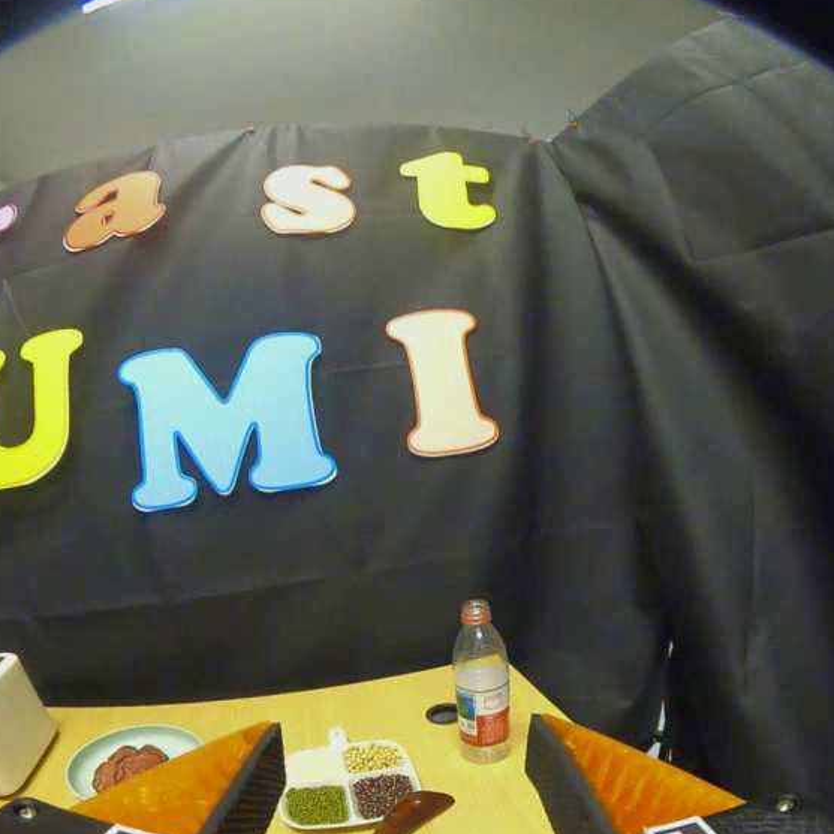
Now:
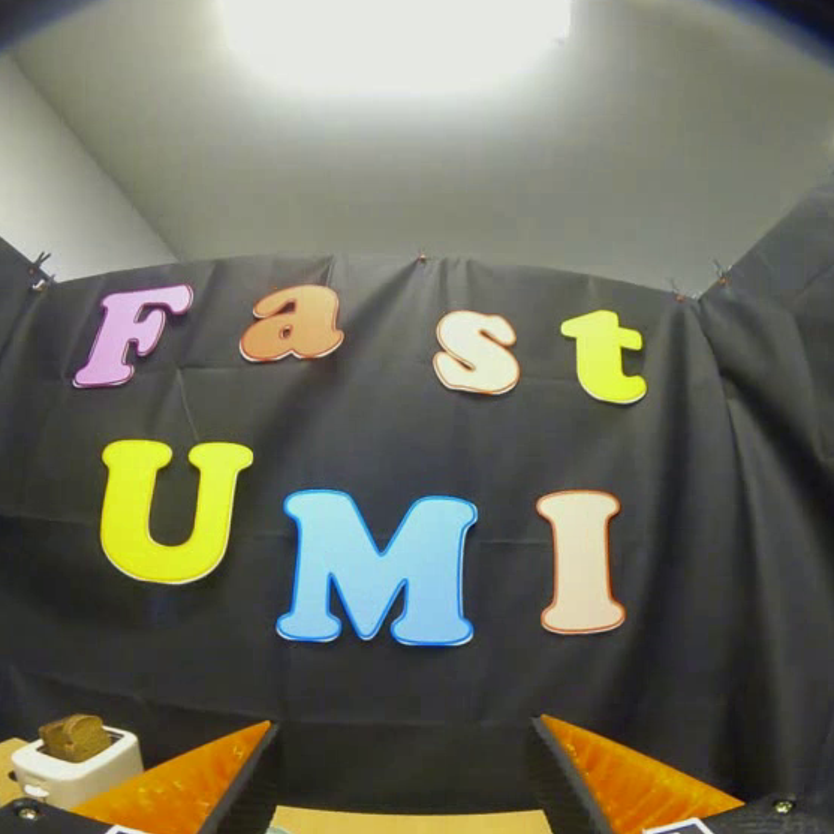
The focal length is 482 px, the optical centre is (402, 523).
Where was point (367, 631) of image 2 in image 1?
[224, 485]
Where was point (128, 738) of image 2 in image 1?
[8, 660]
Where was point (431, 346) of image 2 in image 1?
[259, 200]
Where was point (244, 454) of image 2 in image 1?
[73, 336]
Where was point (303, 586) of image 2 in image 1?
[150, 451]
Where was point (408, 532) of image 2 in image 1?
[249, 374]
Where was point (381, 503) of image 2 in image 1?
[217, 352]
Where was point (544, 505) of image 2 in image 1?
[393, 328]
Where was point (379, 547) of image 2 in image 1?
[221, 394]
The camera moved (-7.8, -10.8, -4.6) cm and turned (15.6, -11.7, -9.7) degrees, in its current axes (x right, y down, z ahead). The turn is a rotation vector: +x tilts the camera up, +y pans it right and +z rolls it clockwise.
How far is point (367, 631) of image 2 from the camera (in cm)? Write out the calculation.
In image 1: (224, 485)
Lens distortion: too large to triangulate
Depth by eye ≈ 84.2 cm
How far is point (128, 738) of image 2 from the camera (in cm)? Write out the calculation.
In image 1: (8, 660)
Lens distortion: too large to triangulate
Depth by eye ≈ 57.8 cm
